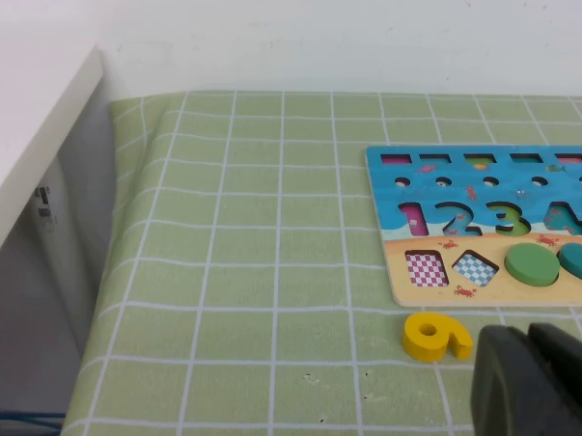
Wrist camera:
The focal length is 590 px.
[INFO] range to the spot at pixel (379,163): 48.7 centimeters
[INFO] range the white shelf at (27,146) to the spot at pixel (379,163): 26.9 centimeters
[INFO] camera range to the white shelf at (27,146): 42.6 centimeters
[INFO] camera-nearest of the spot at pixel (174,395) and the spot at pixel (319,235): The spot at pixel (174,395)
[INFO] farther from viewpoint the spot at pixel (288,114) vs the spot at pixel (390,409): The spot at pixel (288,114)
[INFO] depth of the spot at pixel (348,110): 56.3 centimeters
